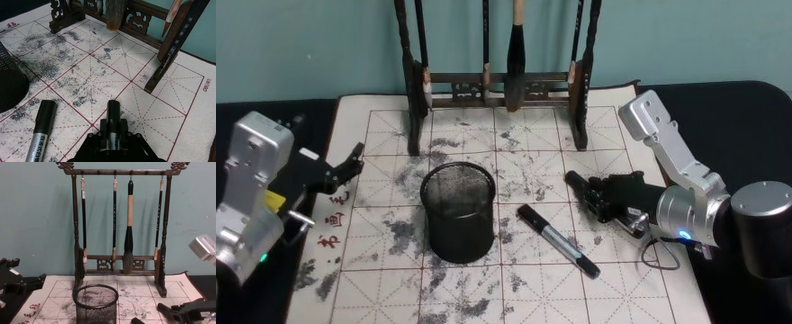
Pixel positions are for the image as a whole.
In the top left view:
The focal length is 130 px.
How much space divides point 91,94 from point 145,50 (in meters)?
0.158

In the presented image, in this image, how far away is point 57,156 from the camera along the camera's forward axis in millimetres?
159

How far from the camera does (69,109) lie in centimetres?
19.6

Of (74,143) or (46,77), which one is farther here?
(46,77)

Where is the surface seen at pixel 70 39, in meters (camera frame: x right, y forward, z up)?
(-0.083, 0.296, 0.093)

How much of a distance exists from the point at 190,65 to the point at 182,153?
6.81 inches

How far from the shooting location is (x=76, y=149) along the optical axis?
16.5 centimetres

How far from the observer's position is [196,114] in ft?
0.651

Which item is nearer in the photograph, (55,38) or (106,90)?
(106,90)

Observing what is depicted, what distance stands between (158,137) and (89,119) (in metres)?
0.097

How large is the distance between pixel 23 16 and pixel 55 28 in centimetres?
12.3

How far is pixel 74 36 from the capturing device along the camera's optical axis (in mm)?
304

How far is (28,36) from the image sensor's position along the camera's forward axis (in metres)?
0.297

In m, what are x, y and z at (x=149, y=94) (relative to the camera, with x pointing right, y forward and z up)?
(0.069, 0.217, -0.022)

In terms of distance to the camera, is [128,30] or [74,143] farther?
[128,30]

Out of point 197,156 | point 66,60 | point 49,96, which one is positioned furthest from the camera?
point 66,60

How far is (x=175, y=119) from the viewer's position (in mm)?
192

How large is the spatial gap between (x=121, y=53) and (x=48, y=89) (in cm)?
15.5

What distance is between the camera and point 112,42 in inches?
11.61

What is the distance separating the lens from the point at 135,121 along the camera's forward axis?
18.9 centimetres

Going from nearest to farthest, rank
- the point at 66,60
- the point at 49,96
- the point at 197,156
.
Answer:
the point at 197,156 → the point at 49,96 → the point at 66,60

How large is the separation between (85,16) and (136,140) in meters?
0.340

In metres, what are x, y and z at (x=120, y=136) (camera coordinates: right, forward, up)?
(0.015, 0.153, -0.064)
